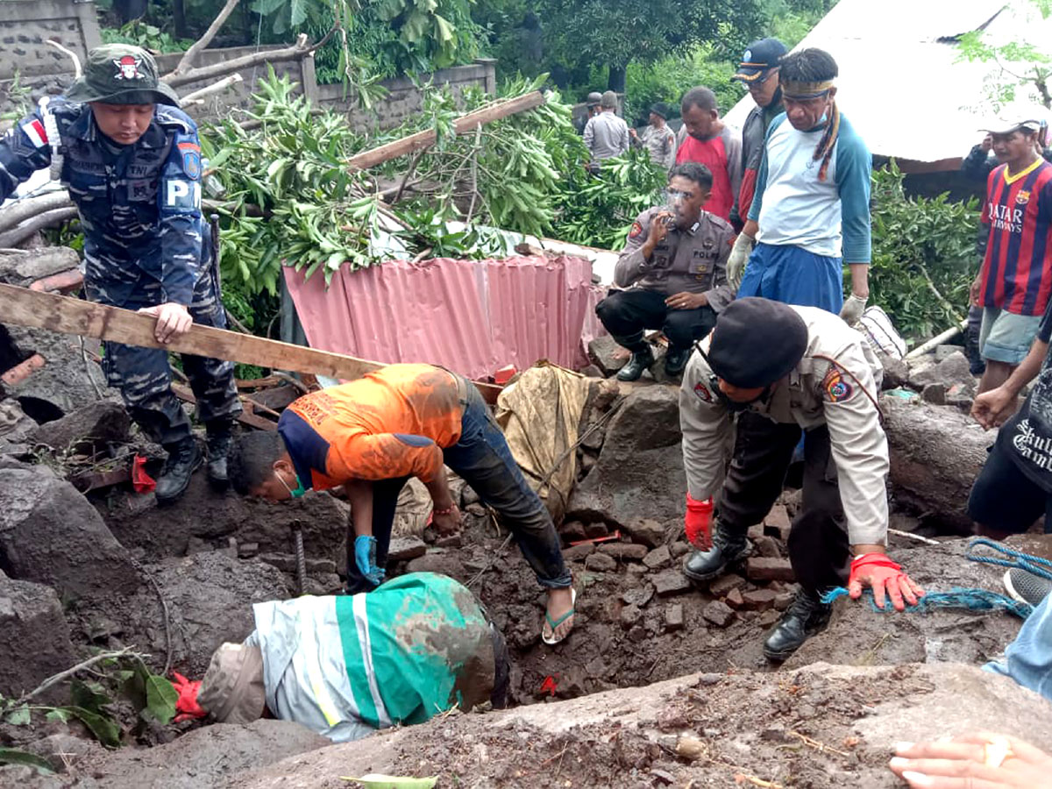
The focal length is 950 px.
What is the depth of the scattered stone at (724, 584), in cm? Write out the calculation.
Opposite edges: (710, 593), (742, 576)
Real size ≈ 17.5 cm
Size in the image = √((742 - 710)² + (593 - 576)²) = 36 px
Depth = focal length · real size / size in the image = 950 · 17.5 / 36 = 461.8 cm
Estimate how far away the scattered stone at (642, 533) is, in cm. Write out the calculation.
Opposite edges: (625, 528), (665, 528)
Real size ≈ 21.8 cm
Size in the image = 665 - 625 = 40 px
Depth = focal length · real size / size in the image = 950 · 21.8 / 40 = 517.8 cm
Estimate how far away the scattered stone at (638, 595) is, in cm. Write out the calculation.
Opposite edges: (621, 599), (654, 590)
Real size ≈ 16.8 cm
Size in the image = √((654 - 621)² + (599 - 590)²) = 34 px
Depth = focal length · real size / size in the image = 950 · 16.8 / 34 = 469.4 cm
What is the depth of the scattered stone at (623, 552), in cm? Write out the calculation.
Opposite edges: (597, 549), (646, 553)
Real size ≈ 26.5 cm
Size in the image = √((646 - 597)² + (553 - 549)²) = 49 px
Depth = focal length · real size / size in the image = 950 · 26.5 / 49 = 513.8 cm
